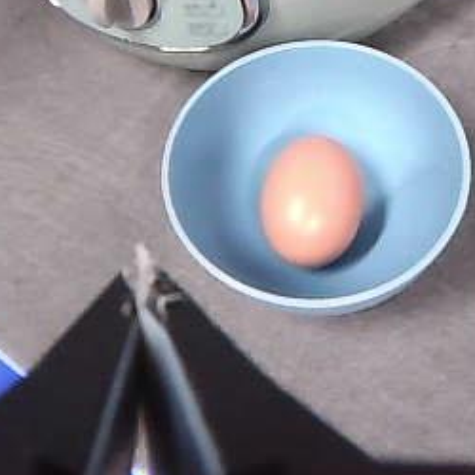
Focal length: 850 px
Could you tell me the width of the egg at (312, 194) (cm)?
4.3 cm

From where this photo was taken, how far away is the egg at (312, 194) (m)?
0.354 m

